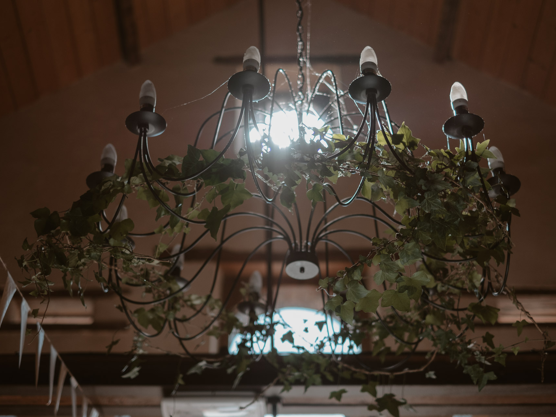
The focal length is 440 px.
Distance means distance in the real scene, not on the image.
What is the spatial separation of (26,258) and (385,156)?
89 cm

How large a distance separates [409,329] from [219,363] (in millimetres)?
804

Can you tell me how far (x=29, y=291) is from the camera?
293cm

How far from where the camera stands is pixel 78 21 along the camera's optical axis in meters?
3.64

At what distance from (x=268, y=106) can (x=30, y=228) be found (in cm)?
206

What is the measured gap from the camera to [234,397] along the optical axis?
2650 millimetres

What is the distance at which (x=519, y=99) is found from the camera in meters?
2.97

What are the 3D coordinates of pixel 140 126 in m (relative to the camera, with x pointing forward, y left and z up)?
(1.07, 0.33, 0.20)

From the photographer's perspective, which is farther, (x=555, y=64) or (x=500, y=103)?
(x=555, y=64)

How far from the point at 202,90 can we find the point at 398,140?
2.77 ft

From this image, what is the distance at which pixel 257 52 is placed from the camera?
1.05 m

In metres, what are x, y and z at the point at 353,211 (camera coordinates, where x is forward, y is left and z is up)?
(3.37, -0.58, -0.02)

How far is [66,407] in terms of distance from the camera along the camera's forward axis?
2802mm

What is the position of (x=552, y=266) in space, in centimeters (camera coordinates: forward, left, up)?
(305, -190, -40)

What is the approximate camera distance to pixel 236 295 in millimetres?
3283

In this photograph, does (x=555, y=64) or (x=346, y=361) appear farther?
(x=555, y=64)

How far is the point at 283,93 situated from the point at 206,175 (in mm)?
2424

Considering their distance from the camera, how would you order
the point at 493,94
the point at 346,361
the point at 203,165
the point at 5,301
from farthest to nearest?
the point at 346,361
the point at 493,94
the point at 5,301
the point at 203,165

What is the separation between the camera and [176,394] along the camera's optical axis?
102 inches

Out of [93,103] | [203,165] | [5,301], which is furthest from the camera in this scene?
[93,103]

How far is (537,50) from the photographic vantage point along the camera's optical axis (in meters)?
3.13

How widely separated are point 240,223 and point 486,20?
2.45m
